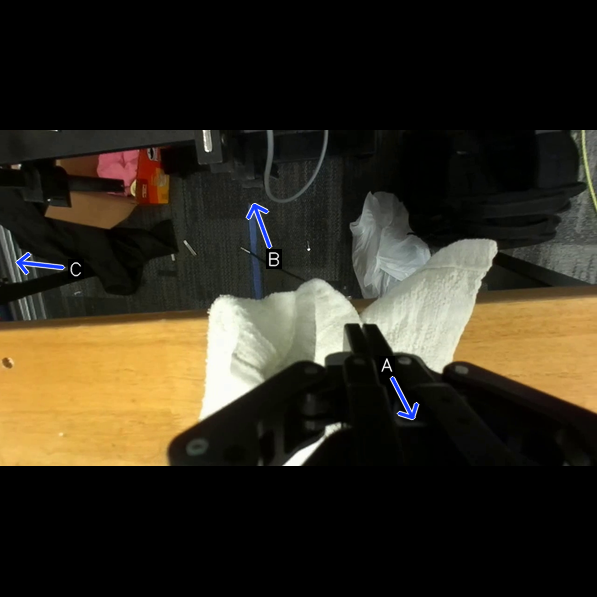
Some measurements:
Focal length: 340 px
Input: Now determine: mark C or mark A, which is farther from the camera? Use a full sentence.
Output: Depth comparison of mark C and mark A: the farther is mark C.
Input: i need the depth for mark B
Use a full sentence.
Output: The picture puts mark B at a depth of 115.5 centimetres.
